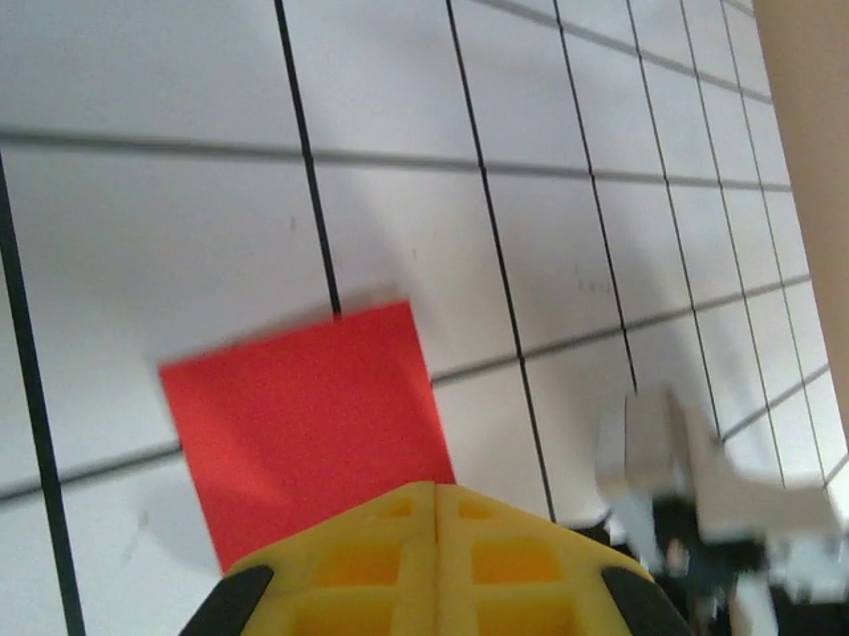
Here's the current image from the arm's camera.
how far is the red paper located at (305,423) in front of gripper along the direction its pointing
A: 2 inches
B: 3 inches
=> B
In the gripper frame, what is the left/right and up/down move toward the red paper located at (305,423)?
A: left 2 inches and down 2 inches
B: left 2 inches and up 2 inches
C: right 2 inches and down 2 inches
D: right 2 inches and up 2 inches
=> A
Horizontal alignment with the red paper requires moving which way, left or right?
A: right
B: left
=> B
